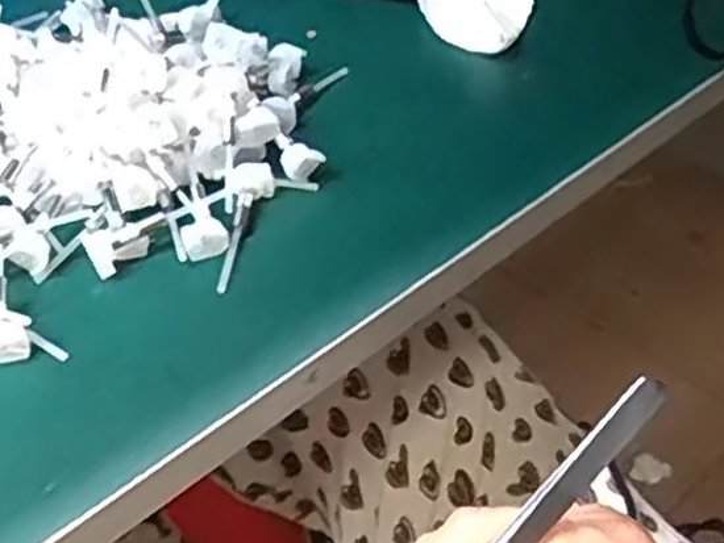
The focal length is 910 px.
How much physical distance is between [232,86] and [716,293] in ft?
3.461

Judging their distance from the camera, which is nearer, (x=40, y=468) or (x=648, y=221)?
(x=40, y=468)

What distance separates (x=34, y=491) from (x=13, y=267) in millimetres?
110

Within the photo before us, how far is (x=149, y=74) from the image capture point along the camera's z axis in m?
0.425

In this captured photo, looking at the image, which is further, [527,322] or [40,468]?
[527,322]

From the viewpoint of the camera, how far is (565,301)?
129.2cm

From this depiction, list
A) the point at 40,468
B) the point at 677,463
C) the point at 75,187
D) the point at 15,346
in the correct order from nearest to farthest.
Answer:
the point at 40,468 < the point at 15,346 < the point at 75,187 < the point at 677,463

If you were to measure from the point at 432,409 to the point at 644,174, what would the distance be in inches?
36.42

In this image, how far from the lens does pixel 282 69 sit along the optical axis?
48.0 centimetres

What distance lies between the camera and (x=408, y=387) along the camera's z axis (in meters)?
0.514

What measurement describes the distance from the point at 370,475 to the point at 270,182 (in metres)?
0.194

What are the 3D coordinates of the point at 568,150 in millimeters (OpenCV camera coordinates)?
(101, -59, 442)

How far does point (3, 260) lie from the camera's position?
1.225ft

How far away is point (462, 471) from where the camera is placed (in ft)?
1.614

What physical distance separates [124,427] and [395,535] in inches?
8.78

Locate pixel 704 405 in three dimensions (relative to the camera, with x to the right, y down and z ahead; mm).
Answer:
(452, 177, 1182)

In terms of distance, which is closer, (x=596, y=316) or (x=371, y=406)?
(x=371, y=406)

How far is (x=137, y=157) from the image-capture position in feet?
1.328

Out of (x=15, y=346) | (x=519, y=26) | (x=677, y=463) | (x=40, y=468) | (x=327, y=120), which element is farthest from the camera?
(x=677, y=463)

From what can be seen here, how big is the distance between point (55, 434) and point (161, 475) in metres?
0.042

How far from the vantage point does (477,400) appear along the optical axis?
1.659ft

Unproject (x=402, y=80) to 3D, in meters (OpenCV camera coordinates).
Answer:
(0.022, -0.103, 0.493)

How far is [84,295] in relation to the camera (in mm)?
373
